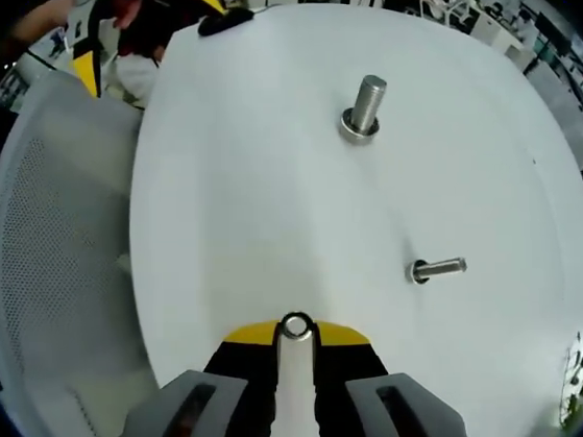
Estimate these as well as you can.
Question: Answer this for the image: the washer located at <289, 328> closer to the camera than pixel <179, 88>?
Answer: Yep

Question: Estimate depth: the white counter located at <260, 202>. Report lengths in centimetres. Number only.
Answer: 16.7

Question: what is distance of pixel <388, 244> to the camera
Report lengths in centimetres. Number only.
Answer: 15.5

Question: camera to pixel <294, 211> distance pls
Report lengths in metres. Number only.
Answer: 0.164

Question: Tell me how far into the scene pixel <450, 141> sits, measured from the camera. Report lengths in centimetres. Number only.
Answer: 18.5

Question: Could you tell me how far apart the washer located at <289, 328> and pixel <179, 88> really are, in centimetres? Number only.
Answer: 28.5

